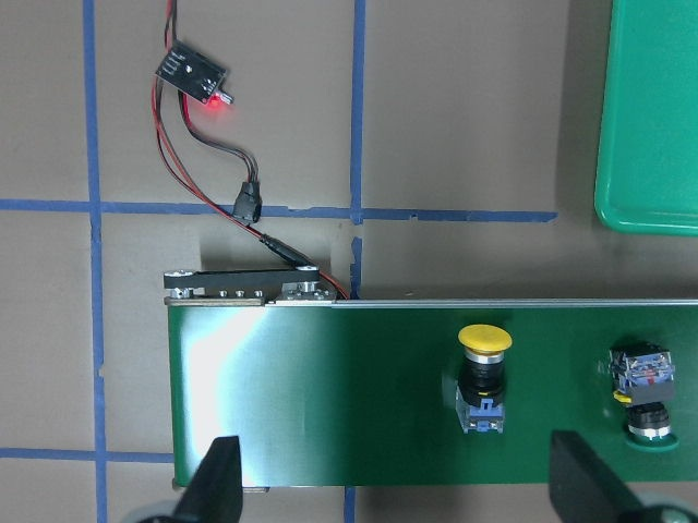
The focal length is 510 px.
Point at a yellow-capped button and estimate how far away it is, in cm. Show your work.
Location: (483, 338)
Edge pixels: (458, 338), (510, 338)
Size in the image = 510 − 458 = 52 px
Physical size ≈ 4.1 cm
Depth = focal length × physical size / size in the image = 510 × 4.1 / 52 = 40.2 cm
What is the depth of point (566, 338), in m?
0.406
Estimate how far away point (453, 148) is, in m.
0.461
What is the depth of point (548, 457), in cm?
41.5
